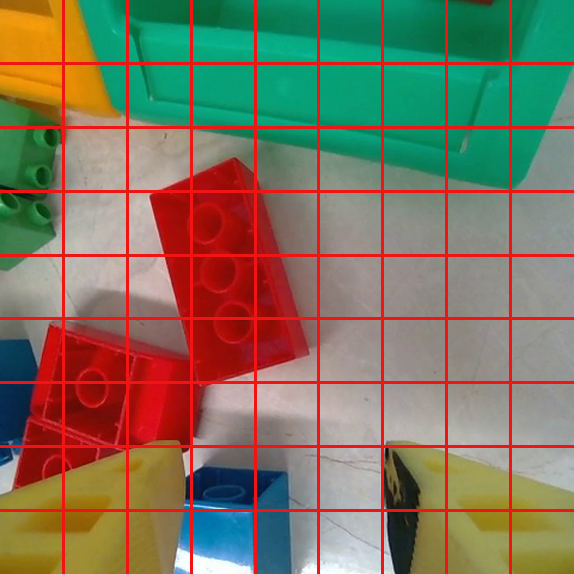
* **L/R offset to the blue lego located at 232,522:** 1.3 cm left.
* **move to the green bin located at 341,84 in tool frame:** 1.4 cm right, 6.7 cm up, 5.8 cm forward.
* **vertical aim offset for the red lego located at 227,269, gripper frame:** 1.3 cm up.
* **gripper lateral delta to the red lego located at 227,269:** 1.7 cm left.
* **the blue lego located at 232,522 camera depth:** 12.5 cm.
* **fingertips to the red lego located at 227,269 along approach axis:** 6.6 cm.
